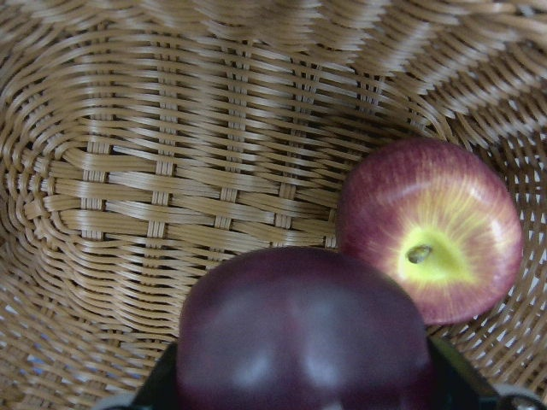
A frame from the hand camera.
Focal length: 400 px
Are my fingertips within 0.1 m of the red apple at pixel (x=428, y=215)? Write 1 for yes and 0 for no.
1
